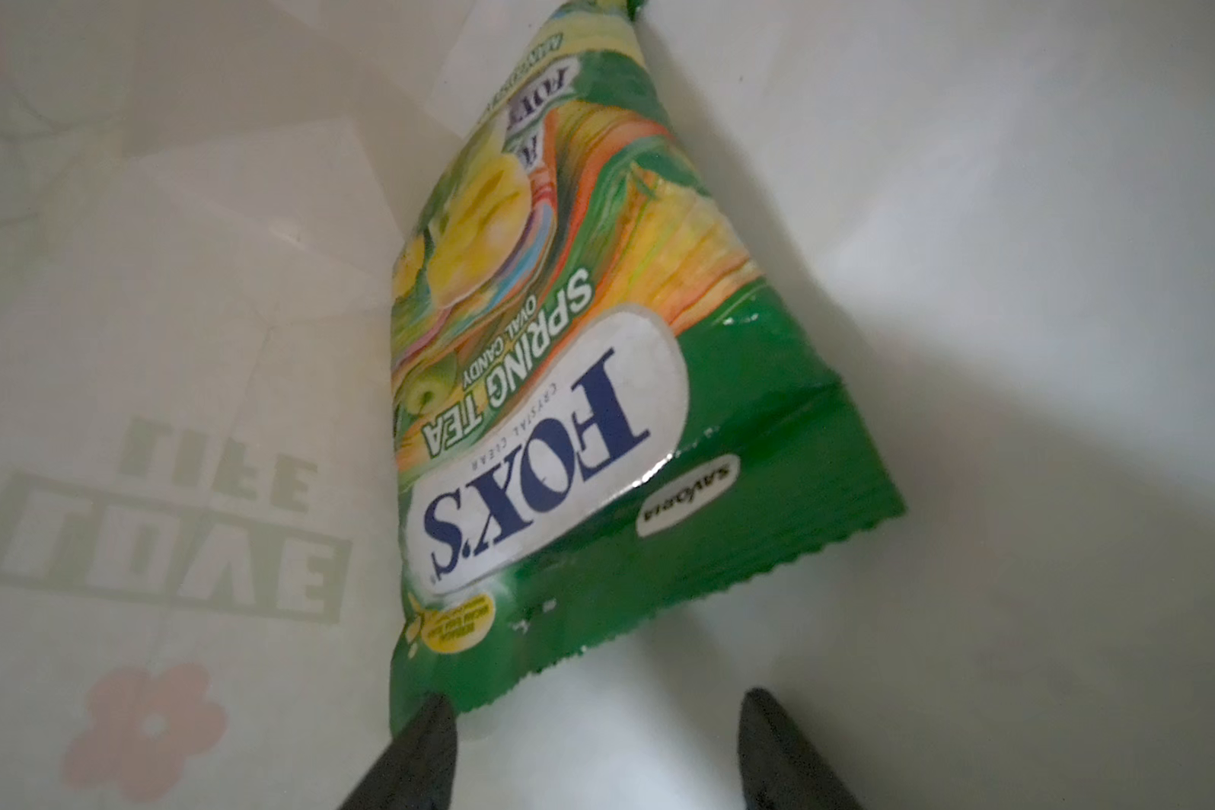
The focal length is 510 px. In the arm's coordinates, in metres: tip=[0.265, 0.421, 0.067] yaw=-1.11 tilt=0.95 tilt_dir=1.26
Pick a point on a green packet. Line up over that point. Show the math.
Green packet: pixel (636, 448)
Spot straight below the gripper: (718, 664)
Error right in the image ≈ 0.005 m (measured in the arm's xy plane; from this camera angle, the point appears left of the landing spot)
Error up in the image ≈ 0.048 m
Image right, in the arm's axes = (cos(yaw), sin(yaw)) = (cos(-1.11), sin(-1.11)) = (0.445, -0.896)
Image up, in the arm's axes = (-sin(yaw), cos(yaw)) = (0.896, 0.445)
Move = error right * image right + error up * image up = 0.005 * (0.445, -0.896) + 0.048 * (0.896, 0.445) = (0.045, 0.017) m
Goal = tip + move = (0.265, 0.421) + (0.045, 0.017) = (0.310, 0.438) m
Distance to move = sqrt(0.045^2 + 0.017^2) = 0.048 m
Already lined up (within 0.02 m)? 0.048 >= 0.02, so no
